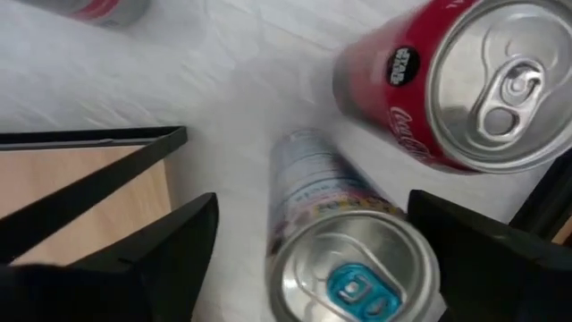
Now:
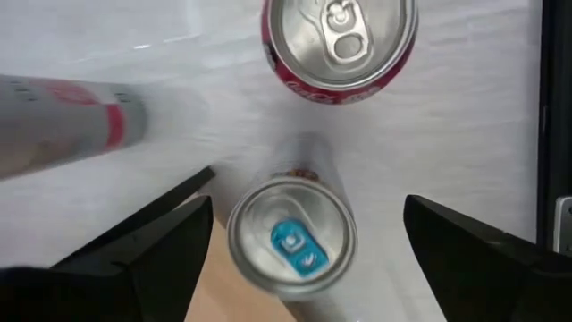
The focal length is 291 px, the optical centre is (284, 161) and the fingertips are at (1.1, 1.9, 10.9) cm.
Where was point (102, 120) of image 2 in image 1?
out of view
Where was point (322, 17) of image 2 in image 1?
[500, 71]
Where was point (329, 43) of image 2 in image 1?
[485, 106]
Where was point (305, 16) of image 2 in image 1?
[483, 55]
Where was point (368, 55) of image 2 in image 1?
[506, 143]
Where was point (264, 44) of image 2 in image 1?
[404, 49]
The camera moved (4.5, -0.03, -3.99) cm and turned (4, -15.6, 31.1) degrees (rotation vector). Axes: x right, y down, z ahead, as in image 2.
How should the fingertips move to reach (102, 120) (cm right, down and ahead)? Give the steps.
In image 1: out of view, so can't triangulate
Depth ≈ 19.8 cm
Right of the camera ≈ -12.6 cm
Down from the camera ≈ -2.9 cm
From the fingertips = (right, down, depth) - fingertips = (-12.6, -2.9, 19.8) - (1.1, 1.9, 10.9) = (-13.7, -4.8, 8.9) cm
Is that point where the fingertips would close? no
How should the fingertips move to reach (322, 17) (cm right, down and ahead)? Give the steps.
In image 1: (500, 71)
Lens distortion: small
Without the rotation = (500, 71) rotated by (-4, 15.6, -31.1) degrees = (540, -69)
Parallax in x = 540 - 322 = 218 px
Pixels from centre = 540 - 284 = 256 px
Depth = (focal length * move right - pixels from centre * move ahead) / parallax = (291 * 4.5 - 256 * (-3.99)) / 218 = (1309.5 - (-1021.44)) / 218 = 2330.94 / 218 = 10.7 cm
Right of the camera = (x - centre x) * depth / focal length = (322 - 284) * 10.7 / 291 = 1.4 cm
Down from the camera = (y - centre y) * depth / focal length = (17 - 161) * 10.7 / 291 = -5.3 cm
From the fingertips = (right, down, depth) - fingertips = (1.4, -5.3, 10.7) - (1.1, 1.9, 10.9) = (0.3, -7.2, -0.2) cm
Is that point where the fingertips would close? no
